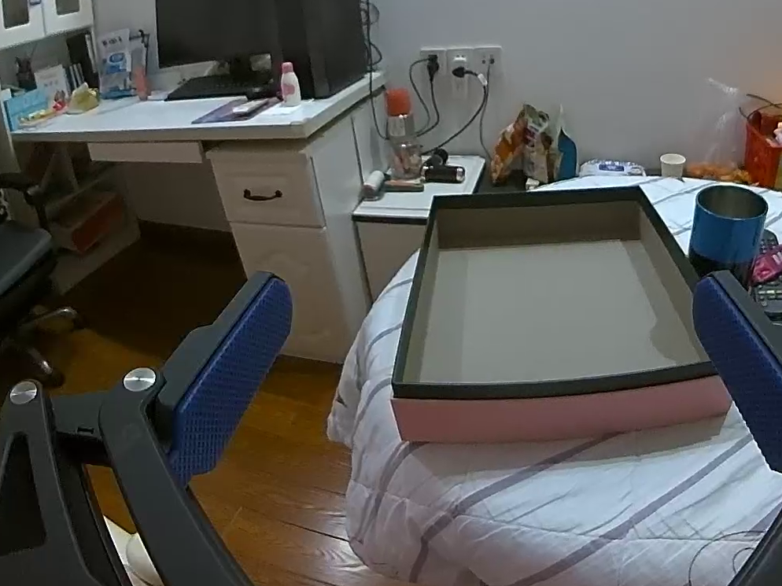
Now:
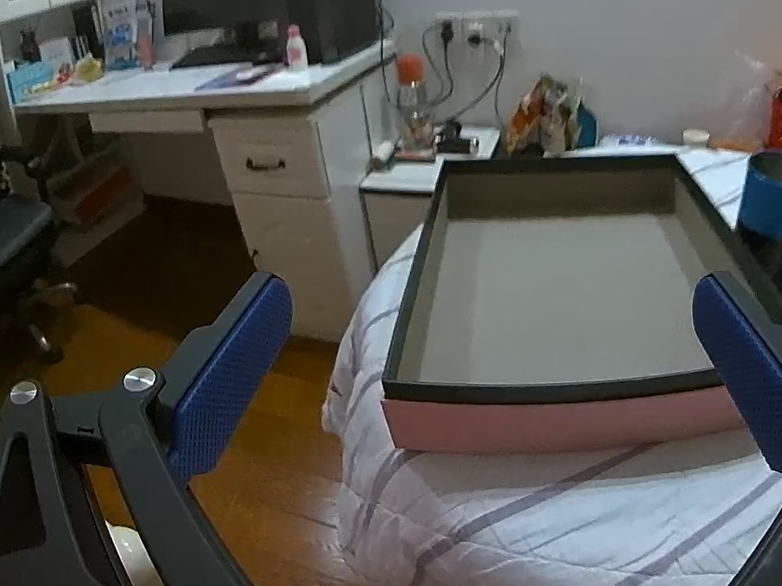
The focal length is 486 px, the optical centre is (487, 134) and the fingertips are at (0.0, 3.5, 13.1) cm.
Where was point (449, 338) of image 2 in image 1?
[442, 349]
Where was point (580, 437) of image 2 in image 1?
[556, 427]
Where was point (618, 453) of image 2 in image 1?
[586, 440]
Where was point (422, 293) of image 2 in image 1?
[420, 309]
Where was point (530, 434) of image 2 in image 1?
[511, 425]
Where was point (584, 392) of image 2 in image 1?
[560, 388]
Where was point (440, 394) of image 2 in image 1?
[441, 392]
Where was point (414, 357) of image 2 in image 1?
[415, 364]
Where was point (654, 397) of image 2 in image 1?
[618, 392]
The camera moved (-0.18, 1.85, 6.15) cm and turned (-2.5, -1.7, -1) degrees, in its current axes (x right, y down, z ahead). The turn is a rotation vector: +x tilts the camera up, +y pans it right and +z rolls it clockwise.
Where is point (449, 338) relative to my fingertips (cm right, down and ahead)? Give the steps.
Match in image 1: (442, 349)
Lens distortion: too large to triangulate
Depth ≈ 31.0 cm
Right of the camera ≈ -2.6 cm
Down from the camera ≈ 13.9 cm
From the fingertips = (right, down, depth) − fingertips = (-2.6, 13.9, 31.0) − (0.0, 3.5, 13.1) = (-2.6, 10.4, 17.9) cm
If I closed now, would that point be between the fingertips? no
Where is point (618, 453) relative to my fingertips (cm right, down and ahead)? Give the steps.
Match in image 1: (586, 440)
Lens distortion: noticeable, but triangulation still works here
With the camera's turn undone = (586, 440) rotated by (2.5, 1.7, 1) degrees = (593, 415)
Parallax in y = 415 − 453 = -38 px
Pixels from centre = 415 − 134 = 281 px
Depth = (focal length × move down − pixels from centre × move ahead) / parallax = (486 × 1.85 − 281 × 6.15) / (-38) = (899.1 − 1728.15) / (-38) = -829.05 / (-38) = 21.8 cm
Right of the camera ≈ 7.3 cm
Down from the camera ≈ 17.5 cm
From the fingertips = (right, down, depth) − fingertips = (7.3, 17.5, 21.8) − (0.0, 3.5, 13.1) = (7.3, 14.0, 8.7) cm
If I closed now, would that point be between the fingertips? no
